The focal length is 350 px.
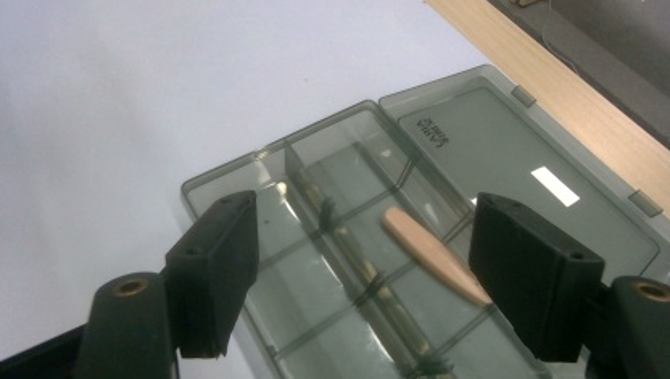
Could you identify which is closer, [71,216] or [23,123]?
[71,216]

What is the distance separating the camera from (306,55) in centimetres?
30.1

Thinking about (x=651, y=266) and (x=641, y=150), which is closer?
(x=651, y=266)

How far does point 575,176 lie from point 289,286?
0.222 metres

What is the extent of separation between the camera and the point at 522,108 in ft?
0.926

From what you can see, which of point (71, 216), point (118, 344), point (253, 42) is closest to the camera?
point (118, 344)

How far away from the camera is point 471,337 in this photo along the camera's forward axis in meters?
0.200

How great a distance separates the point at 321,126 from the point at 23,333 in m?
0.195

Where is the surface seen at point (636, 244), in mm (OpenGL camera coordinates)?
(204, -37, -236)

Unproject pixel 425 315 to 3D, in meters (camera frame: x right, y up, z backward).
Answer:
(0.053, -0.073, -0.204)

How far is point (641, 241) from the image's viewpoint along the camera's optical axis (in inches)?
9.34

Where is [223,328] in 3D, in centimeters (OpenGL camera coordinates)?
(-2.3, -2.9, -7.3)

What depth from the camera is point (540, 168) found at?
0.259 metres

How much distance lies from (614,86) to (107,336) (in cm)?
162.8

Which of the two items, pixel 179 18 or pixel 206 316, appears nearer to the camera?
pixel 206 316

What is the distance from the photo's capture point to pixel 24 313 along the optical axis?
0.184m

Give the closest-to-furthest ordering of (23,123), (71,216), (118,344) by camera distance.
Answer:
(118,344)
(71,216)
(23,123)

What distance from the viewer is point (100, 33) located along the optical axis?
0.290m

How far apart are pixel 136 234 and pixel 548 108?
0.352 meters

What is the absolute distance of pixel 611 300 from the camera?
0.063m

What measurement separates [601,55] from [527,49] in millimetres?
1320

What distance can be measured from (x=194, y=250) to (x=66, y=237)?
0.624 ft

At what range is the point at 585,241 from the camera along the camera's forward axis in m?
0.234
